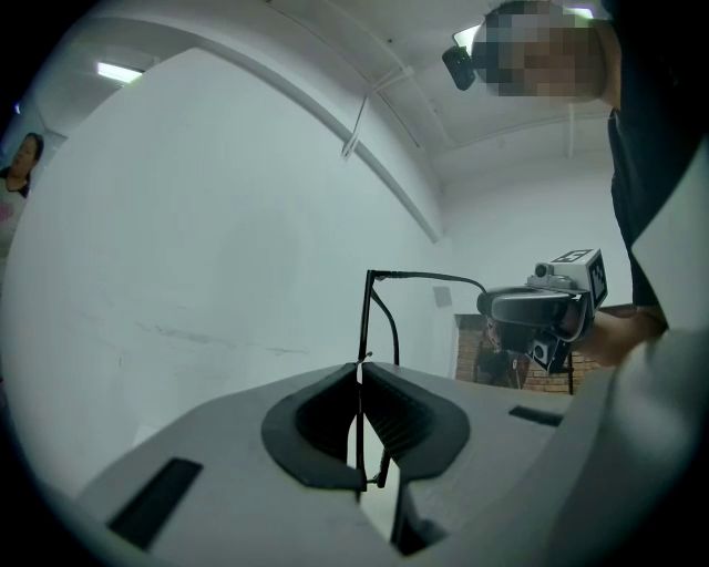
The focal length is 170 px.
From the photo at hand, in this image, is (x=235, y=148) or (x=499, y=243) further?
(x=499, y=243)

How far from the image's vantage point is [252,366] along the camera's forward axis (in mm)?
423

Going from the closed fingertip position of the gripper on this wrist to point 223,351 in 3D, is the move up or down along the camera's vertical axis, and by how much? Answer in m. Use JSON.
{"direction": "down", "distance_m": 0.141}

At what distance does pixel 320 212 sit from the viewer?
64.3 cm

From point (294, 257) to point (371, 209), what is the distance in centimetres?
55.3

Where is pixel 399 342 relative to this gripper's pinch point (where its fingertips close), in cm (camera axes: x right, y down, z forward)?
(26.7, 32.2, 86.1)

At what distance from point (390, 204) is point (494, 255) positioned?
3.738 feet

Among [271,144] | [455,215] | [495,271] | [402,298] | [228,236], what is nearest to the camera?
[228,236]

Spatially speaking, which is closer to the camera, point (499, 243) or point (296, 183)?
point (296, 183)

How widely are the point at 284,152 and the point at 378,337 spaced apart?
93.9 cm

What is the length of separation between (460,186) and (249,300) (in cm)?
244.1

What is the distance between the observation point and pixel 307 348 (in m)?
0.561

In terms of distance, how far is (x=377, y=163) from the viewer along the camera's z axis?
907 mm

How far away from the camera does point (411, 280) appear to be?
113.7cm

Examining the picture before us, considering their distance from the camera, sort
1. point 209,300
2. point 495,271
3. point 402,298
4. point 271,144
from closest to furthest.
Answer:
point 209,300 → point 271,144 → point 402,298 → point 495,271

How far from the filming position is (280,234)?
1.709 feet

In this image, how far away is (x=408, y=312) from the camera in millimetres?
1072

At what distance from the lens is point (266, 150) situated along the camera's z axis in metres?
0.474

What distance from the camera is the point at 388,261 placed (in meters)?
0.958

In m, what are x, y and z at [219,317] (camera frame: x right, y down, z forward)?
(-0.367, 0.098, 0.378)

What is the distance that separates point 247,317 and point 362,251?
1.868 ft

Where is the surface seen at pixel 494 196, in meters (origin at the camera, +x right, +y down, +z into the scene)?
(1.570, -0.956, 1.425)

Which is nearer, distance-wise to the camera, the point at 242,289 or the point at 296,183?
the point at 242,289

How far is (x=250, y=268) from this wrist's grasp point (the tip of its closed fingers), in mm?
473

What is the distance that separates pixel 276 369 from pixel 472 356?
63.32 inches

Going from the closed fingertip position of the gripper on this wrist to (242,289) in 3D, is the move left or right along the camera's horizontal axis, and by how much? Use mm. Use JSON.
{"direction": "left", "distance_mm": 332}

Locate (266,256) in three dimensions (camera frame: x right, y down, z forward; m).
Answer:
(-0.276, -0.079, 0.485)
